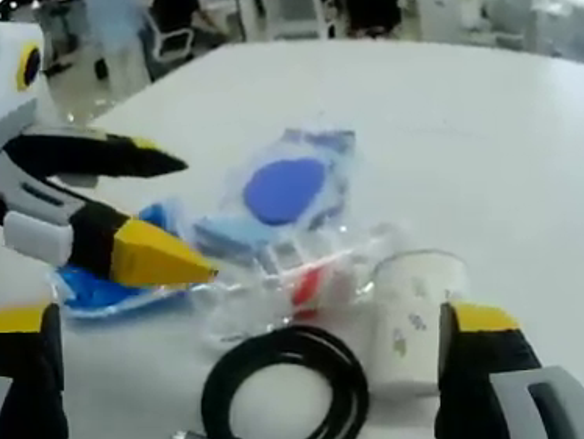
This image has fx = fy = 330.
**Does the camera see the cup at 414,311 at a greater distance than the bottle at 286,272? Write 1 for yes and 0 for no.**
0

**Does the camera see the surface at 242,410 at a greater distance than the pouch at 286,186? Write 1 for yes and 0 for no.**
0

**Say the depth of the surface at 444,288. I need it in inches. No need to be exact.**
7 in

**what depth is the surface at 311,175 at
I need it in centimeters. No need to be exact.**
36 cm

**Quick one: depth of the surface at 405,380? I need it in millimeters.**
152 mm

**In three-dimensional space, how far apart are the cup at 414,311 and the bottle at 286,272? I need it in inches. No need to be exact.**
3 in

